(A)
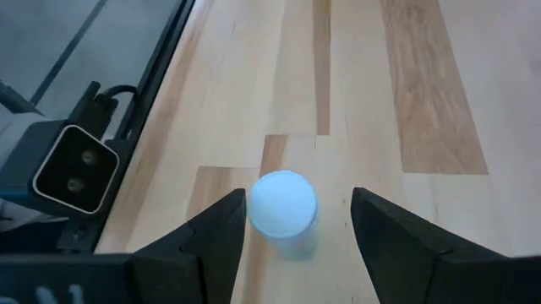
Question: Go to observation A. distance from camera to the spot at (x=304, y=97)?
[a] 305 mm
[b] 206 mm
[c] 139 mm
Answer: b

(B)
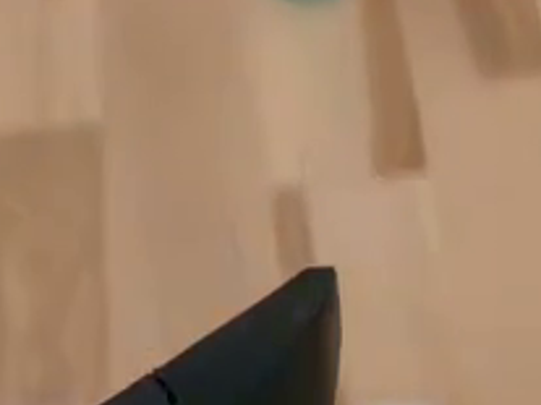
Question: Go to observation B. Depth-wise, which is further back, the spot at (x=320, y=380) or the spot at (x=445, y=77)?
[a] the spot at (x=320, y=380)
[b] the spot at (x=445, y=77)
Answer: b

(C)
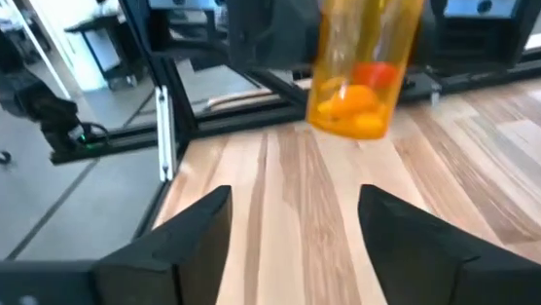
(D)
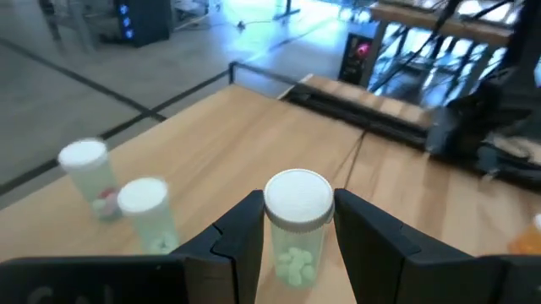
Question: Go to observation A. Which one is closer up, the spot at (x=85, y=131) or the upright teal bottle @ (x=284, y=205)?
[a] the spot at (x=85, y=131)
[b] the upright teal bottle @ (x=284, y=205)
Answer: b

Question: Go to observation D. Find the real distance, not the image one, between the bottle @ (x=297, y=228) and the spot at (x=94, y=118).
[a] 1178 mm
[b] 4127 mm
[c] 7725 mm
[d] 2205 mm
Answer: d

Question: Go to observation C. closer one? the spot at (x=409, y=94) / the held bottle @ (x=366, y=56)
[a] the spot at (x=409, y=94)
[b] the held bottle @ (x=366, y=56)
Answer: b

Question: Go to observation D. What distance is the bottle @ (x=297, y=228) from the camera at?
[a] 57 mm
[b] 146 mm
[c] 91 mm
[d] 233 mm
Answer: c

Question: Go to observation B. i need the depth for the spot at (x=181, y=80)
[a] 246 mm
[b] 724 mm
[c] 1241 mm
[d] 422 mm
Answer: a

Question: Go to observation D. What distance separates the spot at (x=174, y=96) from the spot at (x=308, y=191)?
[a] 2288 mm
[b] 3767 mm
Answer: a

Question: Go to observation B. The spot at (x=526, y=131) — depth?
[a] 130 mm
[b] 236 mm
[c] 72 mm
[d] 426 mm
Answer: b

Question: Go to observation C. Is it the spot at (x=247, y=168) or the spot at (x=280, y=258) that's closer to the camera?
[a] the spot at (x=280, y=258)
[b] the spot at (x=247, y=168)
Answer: a

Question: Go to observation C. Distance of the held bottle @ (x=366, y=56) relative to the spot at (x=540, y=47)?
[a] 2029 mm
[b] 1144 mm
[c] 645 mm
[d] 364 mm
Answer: c

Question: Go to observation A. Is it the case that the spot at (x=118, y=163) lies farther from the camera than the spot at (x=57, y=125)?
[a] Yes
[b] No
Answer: a

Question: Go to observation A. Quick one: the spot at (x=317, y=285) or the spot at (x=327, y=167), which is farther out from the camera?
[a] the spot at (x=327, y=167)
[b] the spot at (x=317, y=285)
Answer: a

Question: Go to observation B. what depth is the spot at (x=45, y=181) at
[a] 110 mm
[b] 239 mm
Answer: b

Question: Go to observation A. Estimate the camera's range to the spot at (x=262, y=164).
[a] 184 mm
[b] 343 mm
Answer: a

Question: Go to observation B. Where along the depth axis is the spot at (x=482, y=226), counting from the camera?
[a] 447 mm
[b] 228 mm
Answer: b

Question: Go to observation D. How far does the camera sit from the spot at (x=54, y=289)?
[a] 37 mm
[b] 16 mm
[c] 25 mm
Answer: a

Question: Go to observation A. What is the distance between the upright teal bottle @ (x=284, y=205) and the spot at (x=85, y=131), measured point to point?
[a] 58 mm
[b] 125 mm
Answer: b

